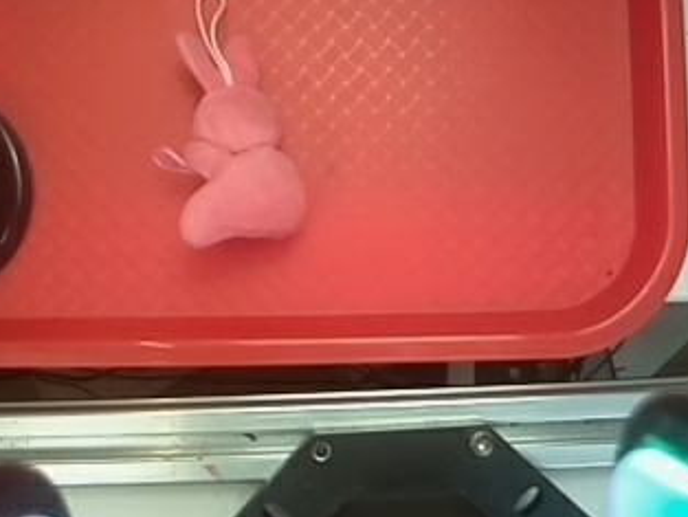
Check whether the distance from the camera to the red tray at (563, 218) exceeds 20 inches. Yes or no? no
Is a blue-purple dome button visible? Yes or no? no
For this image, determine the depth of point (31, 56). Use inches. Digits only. 11.7
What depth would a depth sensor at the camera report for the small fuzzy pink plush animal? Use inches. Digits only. 10.2
